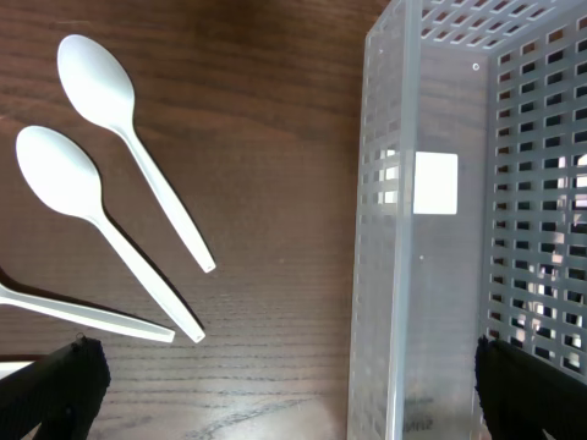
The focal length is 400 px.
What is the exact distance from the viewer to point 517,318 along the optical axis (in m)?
0.272

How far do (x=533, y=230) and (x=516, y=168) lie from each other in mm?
47

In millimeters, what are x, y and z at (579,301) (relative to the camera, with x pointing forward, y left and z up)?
(237, -170, -48)

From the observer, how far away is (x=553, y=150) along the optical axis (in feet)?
0.826

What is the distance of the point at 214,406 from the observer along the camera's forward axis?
0.265 meters

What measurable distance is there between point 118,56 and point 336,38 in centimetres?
14.6

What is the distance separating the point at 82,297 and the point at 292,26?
0.225 metres

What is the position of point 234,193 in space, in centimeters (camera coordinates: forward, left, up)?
(26.5, 4.0, 1.8)

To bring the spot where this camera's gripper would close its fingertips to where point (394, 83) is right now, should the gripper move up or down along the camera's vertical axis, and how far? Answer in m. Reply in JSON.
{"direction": "up", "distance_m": 0.109}

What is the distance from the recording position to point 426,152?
0.295 m

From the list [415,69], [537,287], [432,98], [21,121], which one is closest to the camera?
[415,69]

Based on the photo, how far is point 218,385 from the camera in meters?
0.266

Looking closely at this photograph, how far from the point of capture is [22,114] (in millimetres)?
234

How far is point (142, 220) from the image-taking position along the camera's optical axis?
252mm

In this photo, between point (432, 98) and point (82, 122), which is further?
point (432, 98)

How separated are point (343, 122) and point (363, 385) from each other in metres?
0.178

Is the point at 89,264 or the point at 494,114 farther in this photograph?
the point at 494,114

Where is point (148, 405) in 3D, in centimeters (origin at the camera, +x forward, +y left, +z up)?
(25.5, 9.4, -12.1)

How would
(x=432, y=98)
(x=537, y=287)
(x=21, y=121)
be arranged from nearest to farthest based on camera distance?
1. (x=21, y=121)
2. (x=537, y=287)
3. (x=432, y=98)

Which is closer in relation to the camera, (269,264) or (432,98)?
(269,264)

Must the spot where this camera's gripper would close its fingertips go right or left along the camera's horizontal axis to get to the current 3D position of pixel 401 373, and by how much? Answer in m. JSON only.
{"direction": "right", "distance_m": 0.057}

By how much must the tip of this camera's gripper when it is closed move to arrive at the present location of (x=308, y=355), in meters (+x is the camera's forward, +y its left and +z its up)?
(0.185, -0.013, -0.061)

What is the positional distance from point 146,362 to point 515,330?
24.9 cm

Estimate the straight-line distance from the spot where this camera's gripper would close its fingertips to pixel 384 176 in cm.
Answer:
15.4

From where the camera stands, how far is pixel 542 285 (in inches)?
10.10

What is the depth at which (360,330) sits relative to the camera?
26.9 cm

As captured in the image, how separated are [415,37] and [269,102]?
0.345 ft
